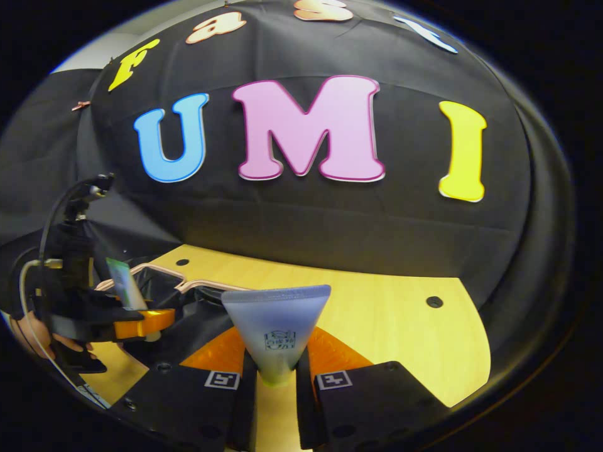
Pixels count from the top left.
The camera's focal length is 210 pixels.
Out of the surface at (274, 224) and the bluish tube seen at (276, 319), the one further from the camera is the surface at (274, 224).
Out of the surface at (282, 178) and the surface at (295, 258), the one further from the camera is the surface at (295, 258).
Out of the surface at (290, 358) and the surface at (274, 208), the one further from the camera is the surface at (274, 208).
